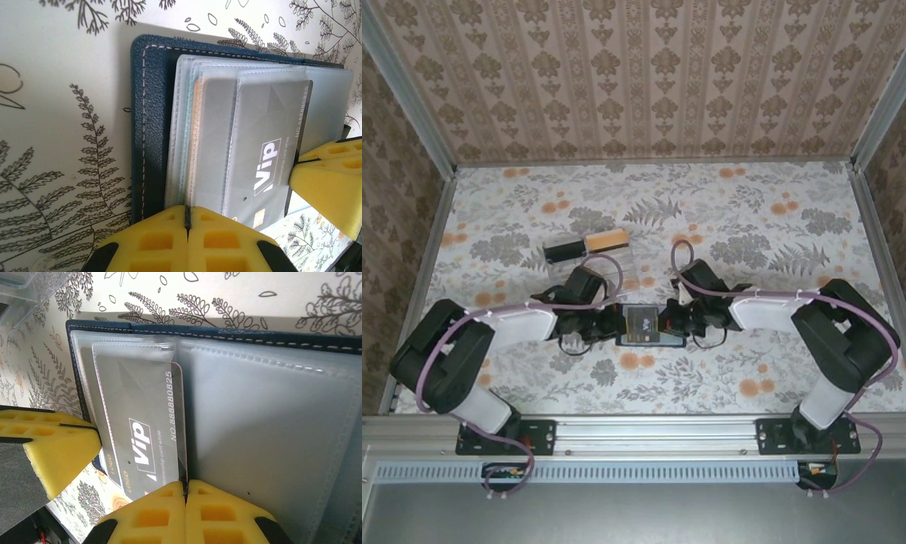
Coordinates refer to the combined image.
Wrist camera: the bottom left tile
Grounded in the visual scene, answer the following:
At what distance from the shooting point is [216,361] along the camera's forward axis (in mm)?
75

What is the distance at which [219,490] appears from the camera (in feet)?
0.265

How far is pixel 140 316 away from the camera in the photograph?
98mm

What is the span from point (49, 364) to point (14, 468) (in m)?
0.098

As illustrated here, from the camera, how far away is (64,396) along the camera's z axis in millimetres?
174

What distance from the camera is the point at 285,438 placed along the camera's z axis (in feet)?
0.216

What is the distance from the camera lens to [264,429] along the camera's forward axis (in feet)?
0.227

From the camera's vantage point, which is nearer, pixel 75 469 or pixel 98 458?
pixel 75 469

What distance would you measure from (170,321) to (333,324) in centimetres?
5.6

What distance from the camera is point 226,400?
0.248ft

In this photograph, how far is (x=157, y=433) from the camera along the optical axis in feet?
0.307

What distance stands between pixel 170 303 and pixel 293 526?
0.092 meters

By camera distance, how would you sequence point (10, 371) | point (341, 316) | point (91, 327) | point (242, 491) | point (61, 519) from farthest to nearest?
point (61, 519) > point (10, 371) > point (91, 327) > point (242, 491) > point (341, 316)

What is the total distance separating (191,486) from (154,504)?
0.018 metres

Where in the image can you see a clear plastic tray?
[25, 289]

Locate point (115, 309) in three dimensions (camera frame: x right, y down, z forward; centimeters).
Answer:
(-3.3, -4.8, 10.8)

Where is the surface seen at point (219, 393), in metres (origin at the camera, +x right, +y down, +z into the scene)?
(0.013, -0.005, 0.076)

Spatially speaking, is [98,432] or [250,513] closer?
[250,513]
